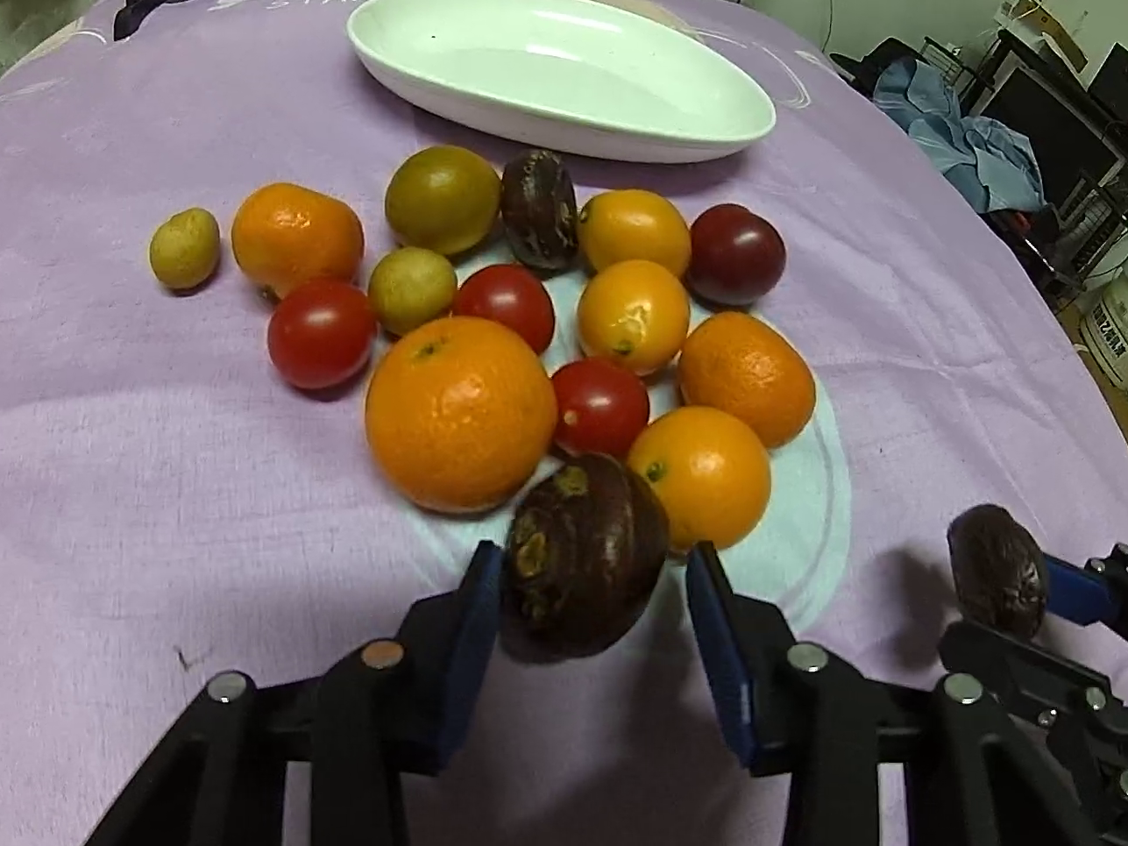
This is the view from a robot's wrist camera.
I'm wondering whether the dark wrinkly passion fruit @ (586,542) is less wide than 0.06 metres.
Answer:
Yes
